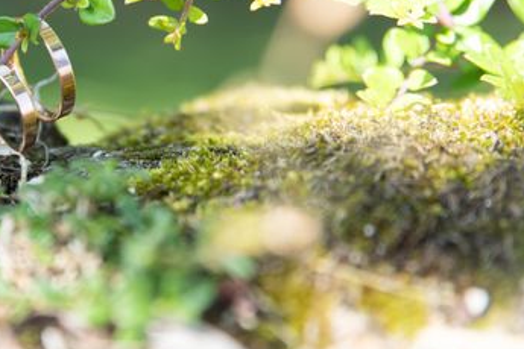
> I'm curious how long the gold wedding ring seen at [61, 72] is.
2.0 centimetres.
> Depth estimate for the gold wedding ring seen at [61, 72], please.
30.6 centimetres.
